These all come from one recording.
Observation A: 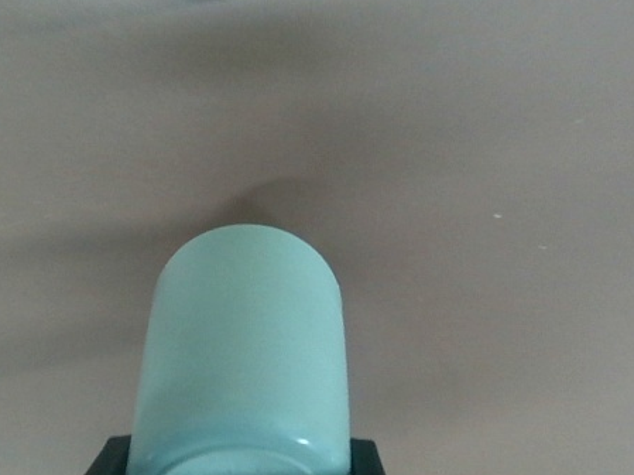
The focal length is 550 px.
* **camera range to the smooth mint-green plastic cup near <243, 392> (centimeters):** 13
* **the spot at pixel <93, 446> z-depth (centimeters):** 32
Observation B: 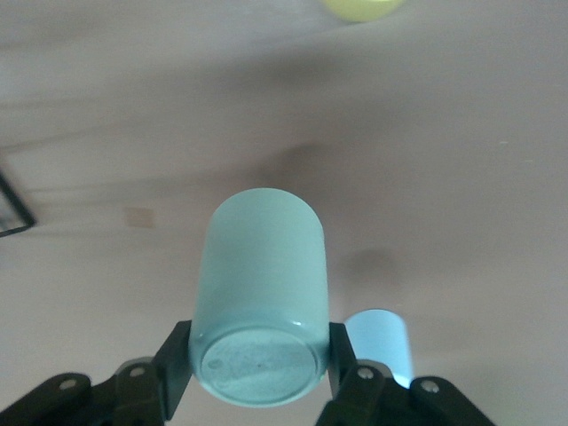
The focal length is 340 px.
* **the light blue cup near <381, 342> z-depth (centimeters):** 37
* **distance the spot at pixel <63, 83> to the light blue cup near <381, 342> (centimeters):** 39
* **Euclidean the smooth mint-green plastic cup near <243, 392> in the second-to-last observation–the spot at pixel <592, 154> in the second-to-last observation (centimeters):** 22
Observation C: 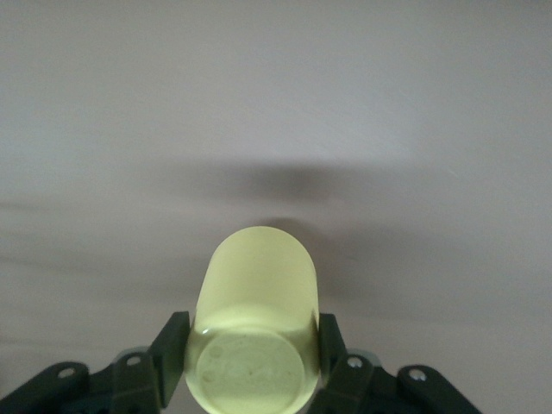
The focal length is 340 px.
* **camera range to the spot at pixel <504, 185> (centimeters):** 26
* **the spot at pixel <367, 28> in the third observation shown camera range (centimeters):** 25
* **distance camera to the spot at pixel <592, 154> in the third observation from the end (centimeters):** 27
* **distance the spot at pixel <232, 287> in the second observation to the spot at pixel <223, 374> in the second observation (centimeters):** 3
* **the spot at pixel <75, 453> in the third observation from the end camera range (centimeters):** 32
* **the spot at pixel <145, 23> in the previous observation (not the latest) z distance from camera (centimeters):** 27
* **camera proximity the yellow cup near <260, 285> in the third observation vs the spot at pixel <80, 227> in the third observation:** yellow cup near <260, 285> in the third observation
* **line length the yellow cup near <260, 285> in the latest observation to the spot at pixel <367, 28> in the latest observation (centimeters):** 21
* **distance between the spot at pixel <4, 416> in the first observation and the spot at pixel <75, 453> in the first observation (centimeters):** 5
